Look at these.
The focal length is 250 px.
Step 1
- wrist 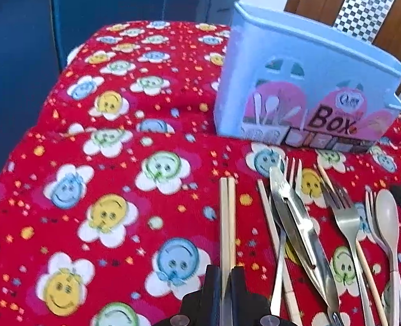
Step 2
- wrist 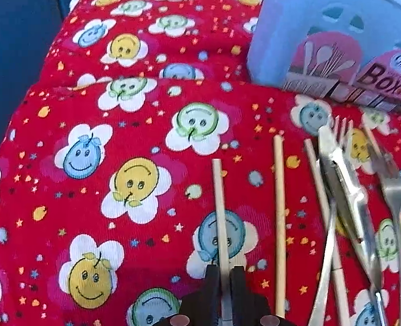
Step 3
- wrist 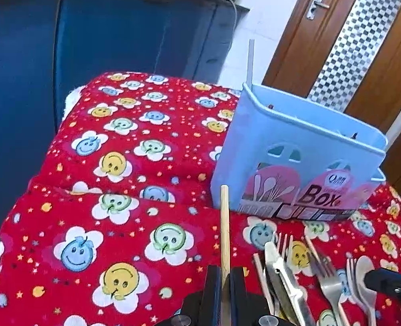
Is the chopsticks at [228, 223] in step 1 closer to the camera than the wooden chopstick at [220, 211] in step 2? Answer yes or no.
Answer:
No
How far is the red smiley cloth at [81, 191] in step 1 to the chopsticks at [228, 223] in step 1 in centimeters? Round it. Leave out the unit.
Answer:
11
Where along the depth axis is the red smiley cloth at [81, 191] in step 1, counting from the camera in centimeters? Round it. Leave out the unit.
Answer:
16
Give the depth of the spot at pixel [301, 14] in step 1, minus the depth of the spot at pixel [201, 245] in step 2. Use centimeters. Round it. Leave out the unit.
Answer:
109
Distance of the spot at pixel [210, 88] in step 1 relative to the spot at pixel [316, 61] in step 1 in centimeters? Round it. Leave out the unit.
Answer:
13
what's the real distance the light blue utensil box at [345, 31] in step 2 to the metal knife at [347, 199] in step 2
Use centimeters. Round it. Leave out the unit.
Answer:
11
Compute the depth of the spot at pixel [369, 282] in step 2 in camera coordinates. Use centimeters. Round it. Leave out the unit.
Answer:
12
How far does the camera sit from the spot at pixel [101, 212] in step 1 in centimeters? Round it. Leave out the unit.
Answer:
15
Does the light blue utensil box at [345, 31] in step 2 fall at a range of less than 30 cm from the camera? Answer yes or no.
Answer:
Yes
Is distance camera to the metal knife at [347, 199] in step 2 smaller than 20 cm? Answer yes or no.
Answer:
Yes
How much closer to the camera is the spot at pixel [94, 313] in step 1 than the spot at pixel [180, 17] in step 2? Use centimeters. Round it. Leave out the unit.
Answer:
10
